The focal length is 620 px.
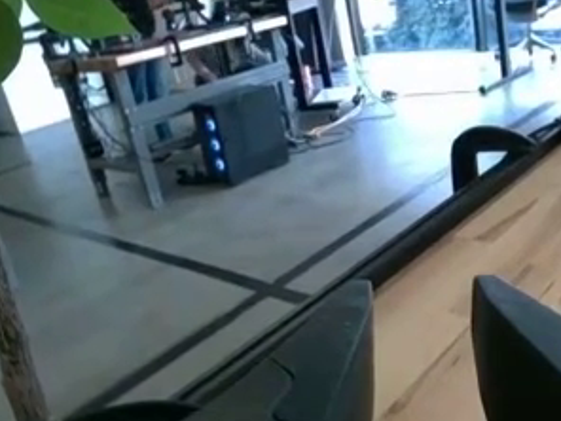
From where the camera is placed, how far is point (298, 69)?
467.9 centimetres

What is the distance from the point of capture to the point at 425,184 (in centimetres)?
312.6

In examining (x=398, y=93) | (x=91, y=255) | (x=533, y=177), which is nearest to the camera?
(x=533, y=177)

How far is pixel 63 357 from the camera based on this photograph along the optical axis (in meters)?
2.284

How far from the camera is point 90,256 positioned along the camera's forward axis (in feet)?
10.399

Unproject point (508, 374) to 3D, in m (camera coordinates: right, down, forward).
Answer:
(0.032, 0.023, 0.082)

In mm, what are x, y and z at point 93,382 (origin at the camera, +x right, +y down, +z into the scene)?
(-592, 553, 2085)

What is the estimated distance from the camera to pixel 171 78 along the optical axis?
381.8 cm

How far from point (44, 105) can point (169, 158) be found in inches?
85.78

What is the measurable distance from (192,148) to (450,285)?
3751mm

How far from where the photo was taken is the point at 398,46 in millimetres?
5275

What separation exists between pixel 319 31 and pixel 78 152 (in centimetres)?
226.0

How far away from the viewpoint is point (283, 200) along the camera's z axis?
11.040 feet

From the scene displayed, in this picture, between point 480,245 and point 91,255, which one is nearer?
point 480,245

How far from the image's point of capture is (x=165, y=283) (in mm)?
2674

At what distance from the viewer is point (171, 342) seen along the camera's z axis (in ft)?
7.191

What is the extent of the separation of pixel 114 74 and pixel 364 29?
2584mm

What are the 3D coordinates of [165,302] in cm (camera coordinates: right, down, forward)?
(-43.8, 35.9, 249.7)

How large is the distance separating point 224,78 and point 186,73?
0.267 m

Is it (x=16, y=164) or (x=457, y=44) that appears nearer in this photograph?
(x=457, y=44)

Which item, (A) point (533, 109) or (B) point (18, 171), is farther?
(B) point (18, 171)

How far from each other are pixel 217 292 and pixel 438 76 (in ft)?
10.755

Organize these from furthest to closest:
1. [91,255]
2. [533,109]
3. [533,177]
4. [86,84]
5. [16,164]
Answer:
1. [16,164]
2. [86,84]
3. [533,109]
4. [91,255]
5. [533,177]
